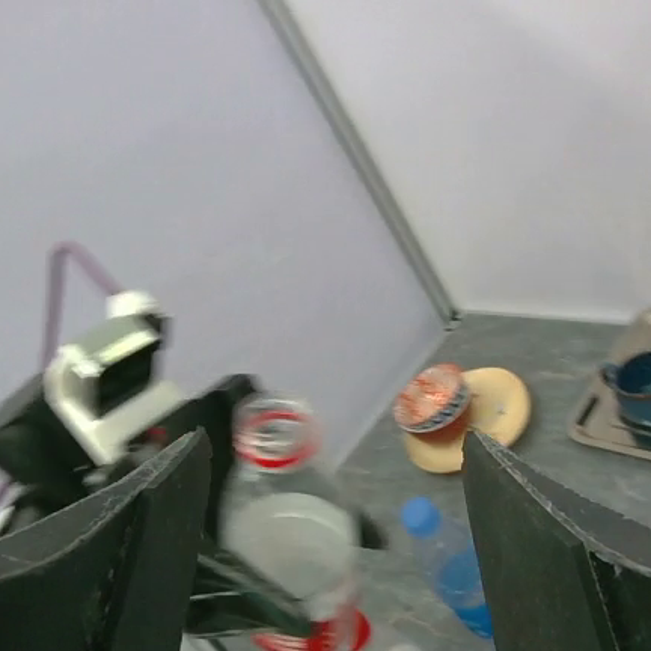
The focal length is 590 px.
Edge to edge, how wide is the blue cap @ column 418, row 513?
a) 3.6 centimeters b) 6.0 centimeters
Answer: a
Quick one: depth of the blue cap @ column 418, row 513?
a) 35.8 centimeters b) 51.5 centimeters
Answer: b
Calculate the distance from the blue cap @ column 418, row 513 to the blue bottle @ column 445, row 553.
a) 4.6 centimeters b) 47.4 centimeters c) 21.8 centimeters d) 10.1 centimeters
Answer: a
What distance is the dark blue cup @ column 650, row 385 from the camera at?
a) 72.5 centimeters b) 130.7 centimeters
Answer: a
